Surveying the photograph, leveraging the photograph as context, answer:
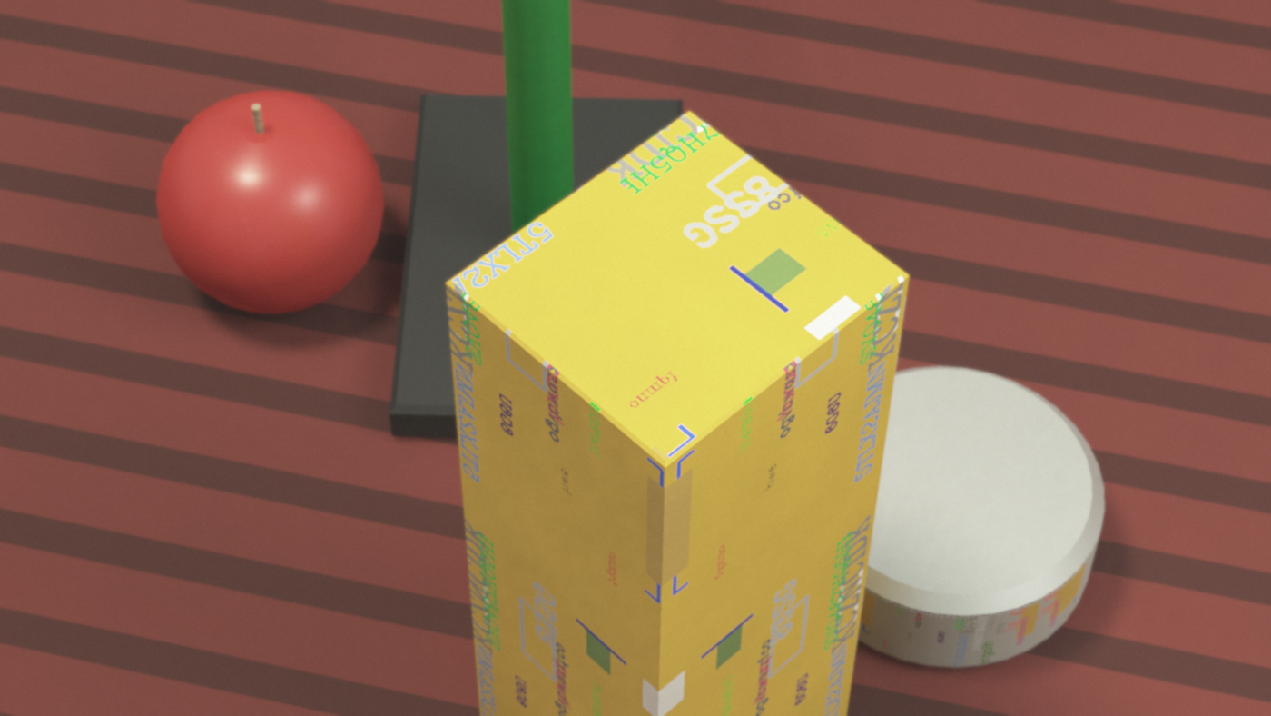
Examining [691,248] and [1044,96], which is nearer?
[691,248]

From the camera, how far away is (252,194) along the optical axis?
2.435 feet

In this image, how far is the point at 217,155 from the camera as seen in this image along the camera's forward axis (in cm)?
74.7

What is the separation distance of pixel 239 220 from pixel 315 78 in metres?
0.12

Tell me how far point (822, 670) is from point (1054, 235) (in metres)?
0.21

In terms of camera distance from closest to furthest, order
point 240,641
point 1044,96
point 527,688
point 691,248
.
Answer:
point 691,248, point 527,688, point 240,641, point 1044,96

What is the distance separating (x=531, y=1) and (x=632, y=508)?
0.20 m

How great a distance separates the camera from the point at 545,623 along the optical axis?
611 mm

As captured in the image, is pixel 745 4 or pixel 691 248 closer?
pixel 691 248

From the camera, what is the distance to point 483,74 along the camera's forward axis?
0.85 m

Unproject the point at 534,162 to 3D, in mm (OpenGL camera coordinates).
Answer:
(-30, 57, -744)

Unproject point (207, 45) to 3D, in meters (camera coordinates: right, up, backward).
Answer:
(-0.144, 0.105, -0.860)

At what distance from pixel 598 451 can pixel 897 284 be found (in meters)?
0.07

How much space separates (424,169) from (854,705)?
22.5 cm

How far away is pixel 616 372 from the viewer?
1.729 ft

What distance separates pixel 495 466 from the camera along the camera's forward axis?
57.9cm

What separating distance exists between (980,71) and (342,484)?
0.26 m

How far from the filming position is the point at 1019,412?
72.4cm

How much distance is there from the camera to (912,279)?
0.80 m

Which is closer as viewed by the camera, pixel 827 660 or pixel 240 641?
pixel 827 660

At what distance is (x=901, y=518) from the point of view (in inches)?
27.59

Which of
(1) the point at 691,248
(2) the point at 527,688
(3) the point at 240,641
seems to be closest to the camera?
(1) the point at 691,248

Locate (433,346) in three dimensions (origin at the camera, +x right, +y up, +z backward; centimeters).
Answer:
(-6.0, 0.3, -76.2)
